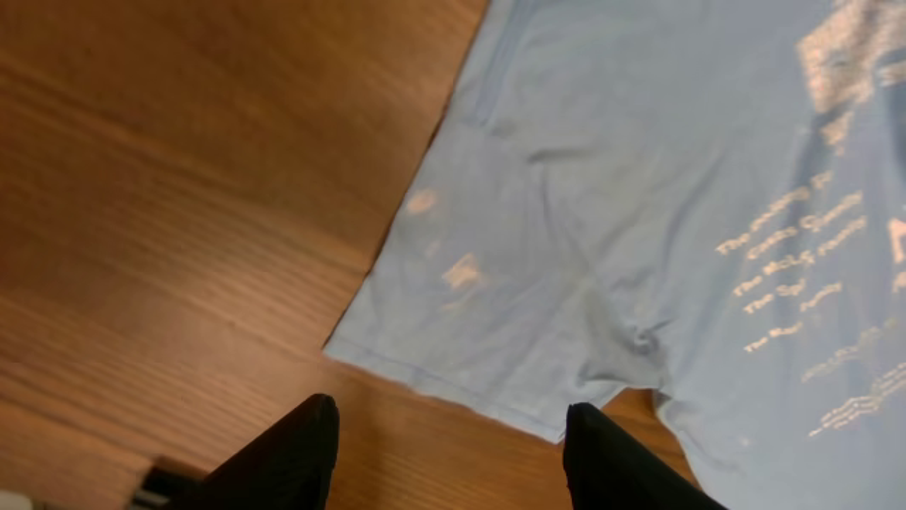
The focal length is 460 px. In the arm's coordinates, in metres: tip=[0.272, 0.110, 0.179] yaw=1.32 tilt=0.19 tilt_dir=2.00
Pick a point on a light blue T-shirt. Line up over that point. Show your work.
Light blue T-shirt: pixel (646, 241)
Spot straight below the gripper: (406, 206)
Offset right in the picture: about 0.157 m
Offset up in the picture: about -0.028 m
Picture right, in the arm's axes = (cos(yaw), sin(yaw)) = (cos(1.32), sin(1.32)) = (0.248, 0.969)
Picture up, in the arm's axes = (-sin(yaw), cos(yaw)) = (-0.969, 0.248)
Move = offset right * picture right + offset up * picture up = 0.157 * (0.248, 0.969) + (-0.028) * (-0.969, 0.248) = (0.066, 0.145) m
New position = tip + move = (0.272, 0.110) + (0.066, 0.145) = (0.338, 0.255) m
Distance to move = sqrt(0.066^2 + 0.145^2) = 0.159 m
Lined up before the move (within 0.02 m)? 0.159 >= 0.02, so no
